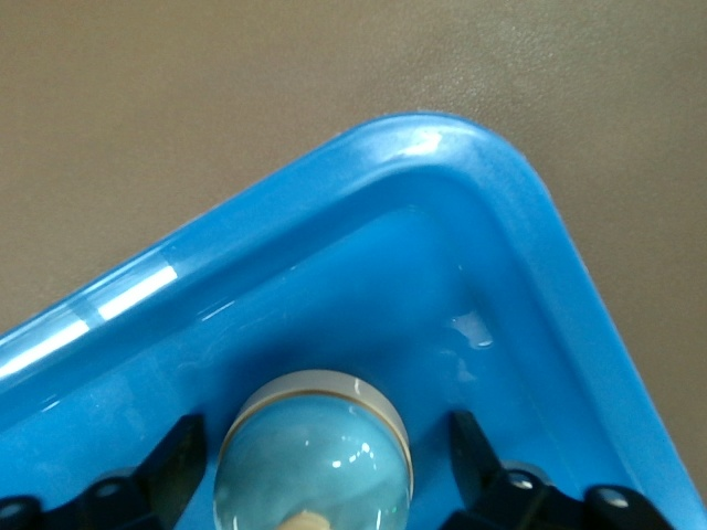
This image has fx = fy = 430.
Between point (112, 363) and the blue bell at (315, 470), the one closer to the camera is the blue bell at (315, 470).
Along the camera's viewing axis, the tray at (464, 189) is 112 mm out.
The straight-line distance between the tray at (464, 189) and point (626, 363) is 64 mm.
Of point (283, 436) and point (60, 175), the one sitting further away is point (60, 175).
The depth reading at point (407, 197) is 125 mm.
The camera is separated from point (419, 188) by 119 mm.
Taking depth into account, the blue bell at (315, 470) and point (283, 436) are 13 mm apart.
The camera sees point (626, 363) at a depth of 113 mm.
